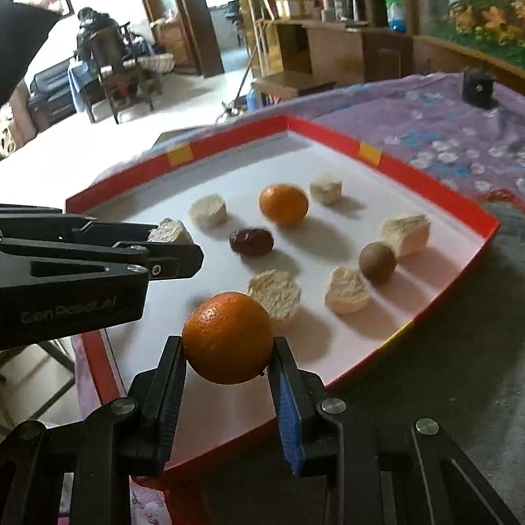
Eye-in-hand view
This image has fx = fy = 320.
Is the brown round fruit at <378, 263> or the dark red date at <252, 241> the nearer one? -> The brown round fruit
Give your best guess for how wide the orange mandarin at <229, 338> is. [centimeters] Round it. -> 3 cm
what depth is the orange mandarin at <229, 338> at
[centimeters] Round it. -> 10 cm
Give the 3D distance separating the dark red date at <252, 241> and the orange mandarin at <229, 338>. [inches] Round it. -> 4 in
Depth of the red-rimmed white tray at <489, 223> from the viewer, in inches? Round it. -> 6 in
